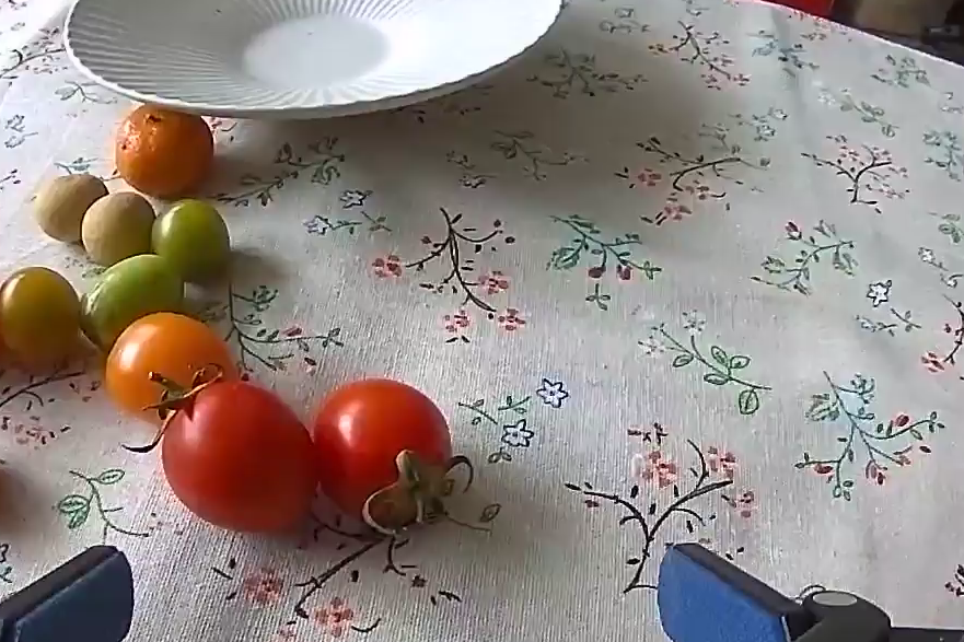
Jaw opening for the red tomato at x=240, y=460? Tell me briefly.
Something like 3.7 cm.
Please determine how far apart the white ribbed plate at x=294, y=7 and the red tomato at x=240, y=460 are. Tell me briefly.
About 26.5 cm apart.
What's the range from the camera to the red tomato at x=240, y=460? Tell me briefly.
18.8 cm, roughly.
